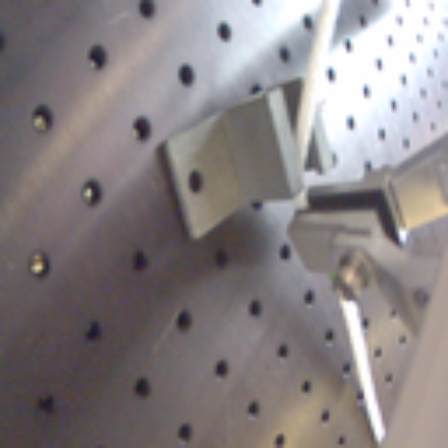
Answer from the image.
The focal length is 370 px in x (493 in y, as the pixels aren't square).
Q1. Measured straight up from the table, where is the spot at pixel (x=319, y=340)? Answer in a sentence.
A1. It's 0 millimeters up.

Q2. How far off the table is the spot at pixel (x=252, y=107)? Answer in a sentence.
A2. It's 20 millimeters up.

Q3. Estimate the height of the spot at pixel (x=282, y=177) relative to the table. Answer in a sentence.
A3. It's 27 millimeters up.

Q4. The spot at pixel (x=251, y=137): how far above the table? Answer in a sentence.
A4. Its height is 16 millimeters.

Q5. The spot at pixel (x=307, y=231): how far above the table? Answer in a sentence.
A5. It's 34 millimeters up.

